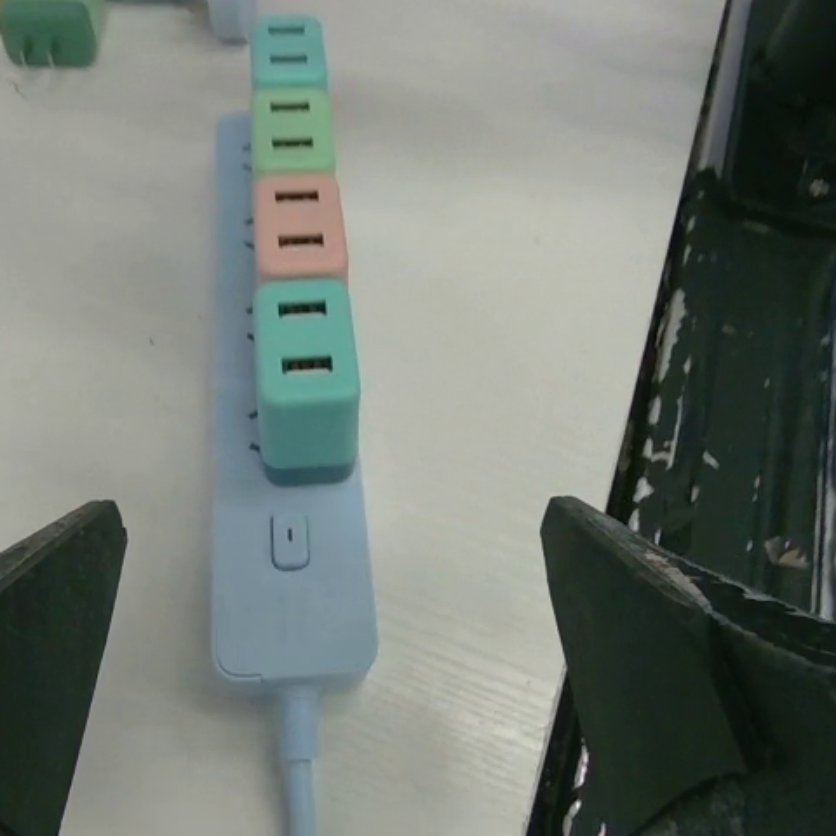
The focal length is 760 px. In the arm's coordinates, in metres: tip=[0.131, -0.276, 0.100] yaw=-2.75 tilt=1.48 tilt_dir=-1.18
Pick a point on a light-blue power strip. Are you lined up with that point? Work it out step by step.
Light-blue power strip: at (295, 601)
Where the gripper would land if lowered straight down: (334, 618)
Gap right in the image ~ -0.010 m
Gap up in the image ~ 0.004 m
Image right, in the arm's axes = (cos(yaw), sin(yaw)) = (cos(-2.75), sin(-2.75)) = (-0.924, -0.382)
Image up, in the arm's axes = (-sin(yaw), cos(yaw)) = (0.382, -0.924)
Move = gap right * image right + gap up * image up = -0.010 * (-0.924, -0.382) + 0.004 * (0.382, -0.924) = (0.011, 0.000) m
Target = tip + move = (0.131, -0.276) + (0.011, 0.000) = (0.142, -0.276) m
Distance to move = sqrt(0.011**2 + 0.000**2) = 0.011 m
Lined up (within 0.02 m)? 0.011 < 0.02, so yes
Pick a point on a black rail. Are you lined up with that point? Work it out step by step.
Black rail: at (812, 436)
Where the gripper would land if lowered straight down: (334, 618)
Gap right in the image ~ 0.169 m
Gap up in the image ~ 0.074 m
Image right, in the arm's axes = (cos(yaw), sin(yaw)) = (cos(-2.75), sin(-2.75)) = (-0.924, -0.382)
Image up, in the arm's axes = (-sin(yaw), cos(yaw)) = (0.382, -0.924)
Move = gap right * image right + gap up * image up = 0.169 * (-0.924, -0.382) + 0.074 * (0.382, -0.924) = (-0.128, -0.133) m
Target = tip + move = (0.131, -0.276) + (-0.128, -0.133) = (0.003, -0.409) m
Distance to move = sqrt((-0.128)**2 + (-0.133)**2) = 0.185 m
Lined up (within 0.02 m)? 0.185 >= 0.02, so no
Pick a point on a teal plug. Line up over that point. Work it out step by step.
Teal plug: at (303, 378)
Where the gripper would land if lowered straight down: (334, 618)
Gap right in the image ~ -0.007 m
Gap up in the image ~ 0.044 m
Image right, in the arm's axes = (cos(yaw), sin(yaw)) = (cos(-2.75), sin(-2.75)) = (-0.924, -0.382)
Image up, in the arm's axes = (-sin(yaw), cos(yaw)) = (0.382, -0.924)
Move = gap right * image right + gap up * image up = -0.007 * (-0.924, -0.382) + 0.044 * (0.382, -0.924) = (0.023, -0.038) m
Target = tip + move = (0.131, -0.276) + (0.023, -0.038) = (0.154, -0.314) m
Distance to move = sqrt(0.023**2 + (-0.038)**2) = 0.044 m
Lined up already (within 0.02 m)? 0.044 >= 0.02, so no
